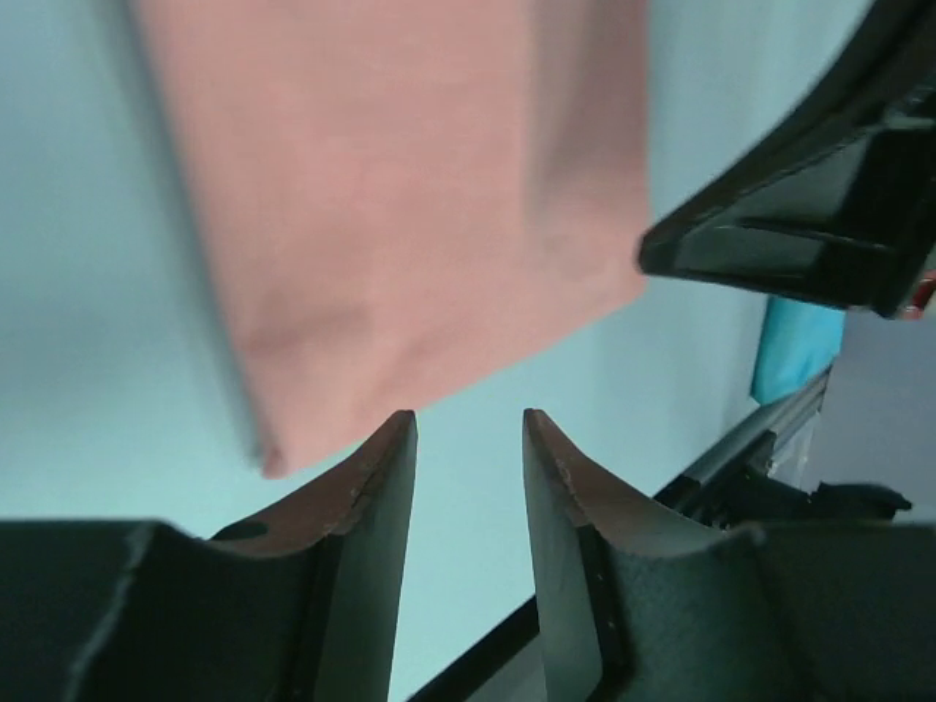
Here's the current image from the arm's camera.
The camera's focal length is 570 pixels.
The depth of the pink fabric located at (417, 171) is nineteen centimetres.
